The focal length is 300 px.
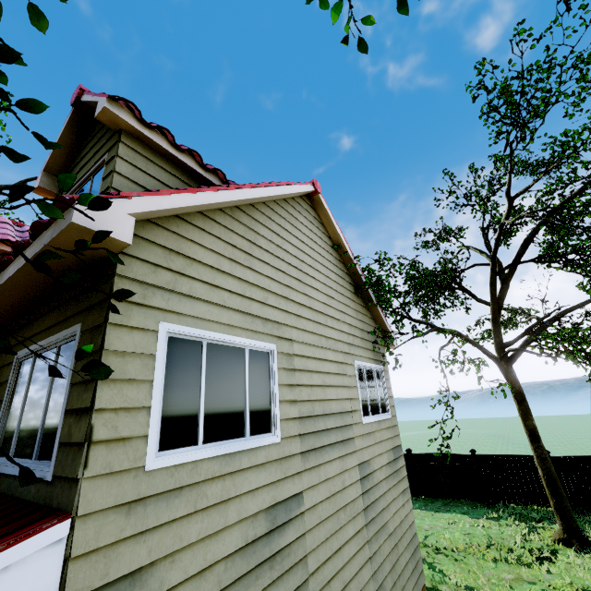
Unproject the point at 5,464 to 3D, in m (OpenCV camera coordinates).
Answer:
(-3.20, 1.87, 3.26)

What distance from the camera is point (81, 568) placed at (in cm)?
216

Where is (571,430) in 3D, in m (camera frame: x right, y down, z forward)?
(32.59, 15.99, 34.94)

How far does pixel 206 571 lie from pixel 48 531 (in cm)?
159

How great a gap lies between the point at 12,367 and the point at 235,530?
11.8ft

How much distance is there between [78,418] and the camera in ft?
8.34

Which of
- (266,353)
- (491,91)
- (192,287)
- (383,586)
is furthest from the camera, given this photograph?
(491,91)

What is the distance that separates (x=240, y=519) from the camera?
335cm

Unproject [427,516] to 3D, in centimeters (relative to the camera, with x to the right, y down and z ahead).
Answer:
(530, 890, 1189)

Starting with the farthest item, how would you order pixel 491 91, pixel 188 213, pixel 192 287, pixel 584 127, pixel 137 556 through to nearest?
pixel 491 91, pixel 584 127, pixel 188 213, pixel 192 287, pixel 137 556

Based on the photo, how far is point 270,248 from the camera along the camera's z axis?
5.28m

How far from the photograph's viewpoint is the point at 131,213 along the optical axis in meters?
2.93

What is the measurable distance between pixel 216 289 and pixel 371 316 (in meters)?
6.03

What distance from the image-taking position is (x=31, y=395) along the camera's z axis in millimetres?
3463

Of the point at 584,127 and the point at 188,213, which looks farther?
the point at 584,127

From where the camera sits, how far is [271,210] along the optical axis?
5668 mm

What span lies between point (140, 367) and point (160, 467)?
37.7 inches

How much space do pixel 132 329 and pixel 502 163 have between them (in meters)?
14.3

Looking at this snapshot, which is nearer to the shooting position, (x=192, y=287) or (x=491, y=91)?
(x=192, y=287)

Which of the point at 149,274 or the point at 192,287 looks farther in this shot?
the point at 192,287

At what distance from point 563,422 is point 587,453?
2896cm

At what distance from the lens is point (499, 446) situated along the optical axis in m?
26.7

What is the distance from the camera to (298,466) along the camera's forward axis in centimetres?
441
